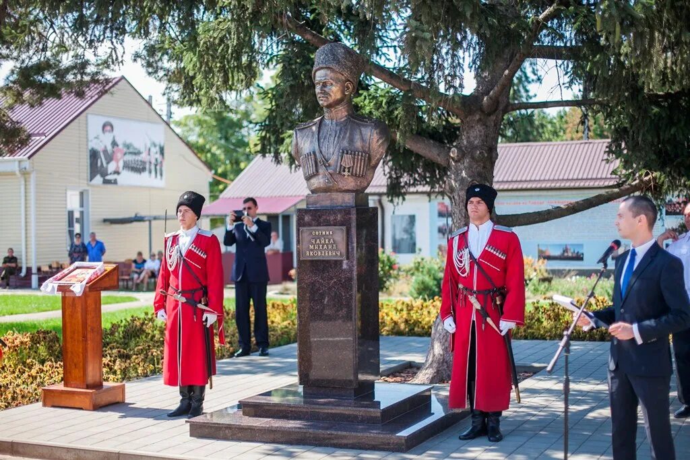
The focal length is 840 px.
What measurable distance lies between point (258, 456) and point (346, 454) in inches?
26.7

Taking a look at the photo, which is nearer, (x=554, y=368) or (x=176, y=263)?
(x=176, y=263)

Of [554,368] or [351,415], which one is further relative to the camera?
[554,368]

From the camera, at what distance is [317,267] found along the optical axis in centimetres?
740

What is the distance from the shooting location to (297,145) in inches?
309

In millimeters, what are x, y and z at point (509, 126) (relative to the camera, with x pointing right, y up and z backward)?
(2405, 1521, -12297)

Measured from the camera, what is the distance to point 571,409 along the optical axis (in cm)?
814

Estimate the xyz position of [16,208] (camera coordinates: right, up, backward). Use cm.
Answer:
(-1067, 70, -2723)

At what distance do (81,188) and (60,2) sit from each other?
71.7 ft

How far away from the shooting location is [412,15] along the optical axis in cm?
659

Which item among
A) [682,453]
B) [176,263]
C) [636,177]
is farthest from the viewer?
[636,177]

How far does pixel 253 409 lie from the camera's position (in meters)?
7.39

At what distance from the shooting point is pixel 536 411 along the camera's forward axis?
26.3 ft

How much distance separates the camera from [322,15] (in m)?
7.53

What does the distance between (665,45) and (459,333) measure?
10.9 ft

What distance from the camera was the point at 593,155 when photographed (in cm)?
2703

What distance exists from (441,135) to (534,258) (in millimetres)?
13191

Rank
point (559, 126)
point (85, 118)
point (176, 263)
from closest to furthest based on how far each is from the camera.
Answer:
point (176, 263)
point (85, 118)
point (559, 126)

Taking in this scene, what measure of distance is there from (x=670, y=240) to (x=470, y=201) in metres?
3.21

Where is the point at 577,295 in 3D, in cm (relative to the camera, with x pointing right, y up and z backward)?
(542, -152, -1953)

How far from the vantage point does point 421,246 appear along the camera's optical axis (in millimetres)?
27438

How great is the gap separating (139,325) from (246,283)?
6.66ft
